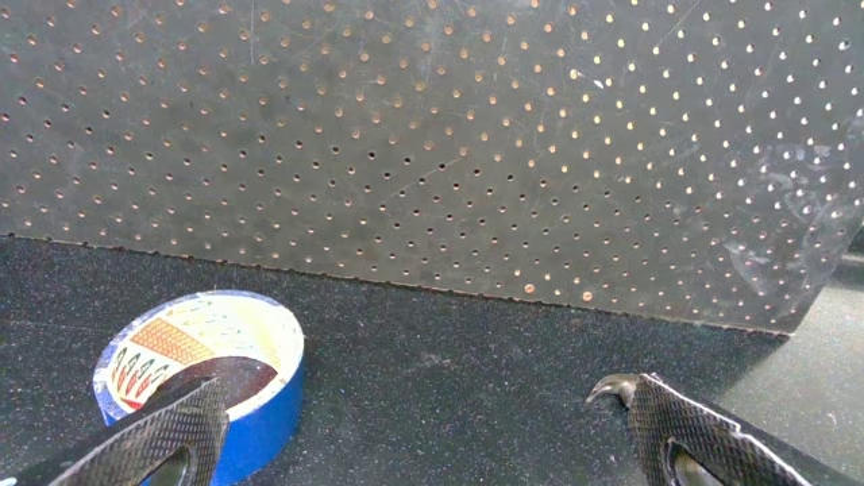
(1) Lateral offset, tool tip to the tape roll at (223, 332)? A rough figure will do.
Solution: Left by 12 centimeters.
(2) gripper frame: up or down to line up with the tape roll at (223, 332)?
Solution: Down.
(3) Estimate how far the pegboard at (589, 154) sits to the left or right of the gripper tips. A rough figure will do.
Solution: Right by 11 centimeters.
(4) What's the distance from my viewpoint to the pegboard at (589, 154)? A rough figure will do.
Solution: 33 centimeters.
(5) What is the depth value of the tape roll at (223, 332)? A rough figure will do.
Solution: 25 centimeters.
